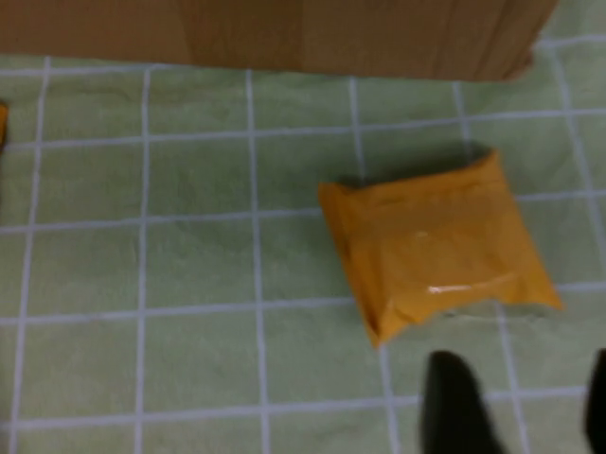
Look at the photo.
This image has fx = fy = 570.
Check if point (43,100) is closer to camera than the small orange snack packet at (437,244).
no
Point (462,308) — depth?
0.233 m
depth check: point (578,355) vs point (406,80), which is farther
point (406,80)
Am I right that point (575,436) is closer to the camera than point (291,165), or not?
yes
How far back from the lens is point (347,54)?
0.255 m
